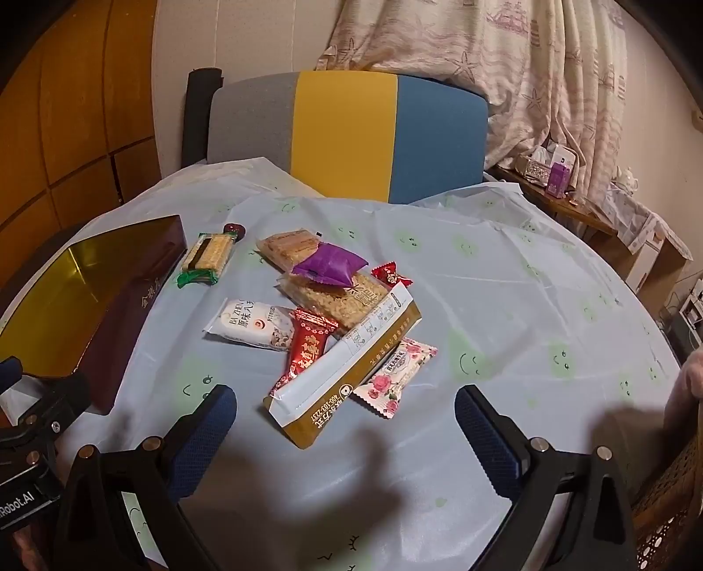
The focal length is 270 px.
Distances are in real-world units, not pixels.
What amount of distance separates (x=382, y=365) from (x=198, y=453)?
0.519 feet

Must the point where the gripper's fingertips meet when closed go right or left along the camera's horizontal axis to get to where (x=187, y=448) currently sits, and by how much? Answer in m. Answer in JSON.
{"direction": "left", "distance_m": 0.048}

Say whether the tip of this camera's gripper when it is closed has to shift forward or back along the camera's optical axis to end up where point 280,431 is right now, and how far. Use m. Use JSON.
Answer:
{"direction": "forward", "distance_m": 0.038}

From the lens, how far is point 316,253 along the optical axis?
0.25m

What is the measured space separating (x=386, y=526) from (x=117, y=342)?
25.5 cm

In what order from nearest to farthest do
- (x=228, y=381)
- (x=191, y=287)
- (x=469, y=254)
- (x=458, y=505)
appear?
(x=458, y=505) → (x=228, y=381) → (x=191, y=287) → (x=469, y=254)

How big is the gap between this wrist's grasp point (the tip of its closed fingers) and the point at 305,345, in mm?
78

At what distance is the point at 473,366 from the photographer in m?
0.22

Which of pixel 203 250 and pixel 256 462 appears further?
pixel 203 250

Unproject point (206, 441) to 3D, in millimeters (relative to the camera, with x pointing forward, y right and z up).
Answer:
(75, -47, -46)

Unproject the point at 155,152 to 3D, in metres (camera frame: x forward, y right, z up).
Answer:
(1.054, -1.065, 0.864)

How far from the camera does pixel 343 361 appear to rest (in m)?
0.19

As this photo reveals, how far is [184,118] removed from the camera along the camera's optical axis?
33.78 inches

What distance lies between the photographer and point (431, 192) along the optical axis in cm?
93.3

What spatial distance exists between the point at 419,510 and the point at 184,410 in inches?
7.06

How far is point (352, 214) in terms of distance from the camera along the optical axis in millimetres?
430

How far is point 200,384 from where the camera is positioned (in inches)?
7.32

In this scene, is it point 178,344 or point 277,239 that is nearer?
point 178,344

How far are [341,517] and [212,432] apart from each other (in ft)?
0.34

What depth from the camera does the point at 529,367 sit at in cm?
21.6

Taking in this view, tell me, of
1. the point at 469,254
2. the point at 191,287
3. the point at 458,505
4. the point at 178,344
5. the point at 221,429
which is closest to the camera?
the point at 221,429

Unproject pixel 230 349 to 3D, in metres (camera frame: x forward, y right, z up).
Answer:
(0.216, -0.098, -0.037)

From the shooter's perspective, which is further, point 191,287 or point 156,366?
point 191,287

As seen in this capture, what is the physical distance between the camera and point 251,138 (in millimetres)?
855

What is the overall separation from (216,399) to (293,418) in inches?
3.05

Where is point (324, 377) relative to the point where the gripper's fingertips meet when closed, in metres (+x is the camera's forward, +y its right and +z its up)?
(0.047, -0.015, -0.011)

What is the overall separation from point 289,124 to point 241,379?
98.0 cm
